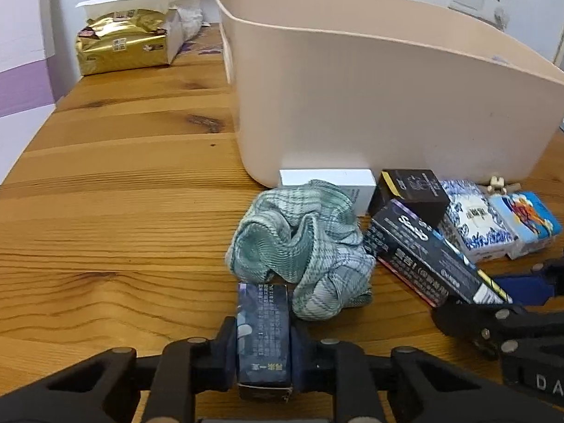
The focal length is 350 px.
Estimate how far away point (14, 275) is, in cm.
19.0
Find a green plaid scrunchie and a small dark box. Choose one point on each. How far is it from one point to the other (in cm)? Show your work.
Green plaid scrunchie: pixel (302, 246), depth: about 16.6 cm
Small dark box: pixel (263, 338), depth: about 12.6 cm
Difference in the image plane: about 3.9 cm
Depth difference = 16.6 - 12.6 = 4.0 cm
Straight-line distance = sqrt(difference in the image plane^2 + depth difference^2) = sqrt(3.9^2 + 4.0^2) = 5.6 cm
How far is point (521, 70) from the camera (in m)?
0.150
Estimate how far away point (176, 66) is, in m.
0.401
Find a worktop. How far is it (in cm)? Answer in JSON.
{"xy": [115, 218], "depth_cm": 22.4}
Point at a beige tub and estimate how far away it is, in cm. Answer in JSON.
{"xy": [380, 98], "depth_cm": 17.1}
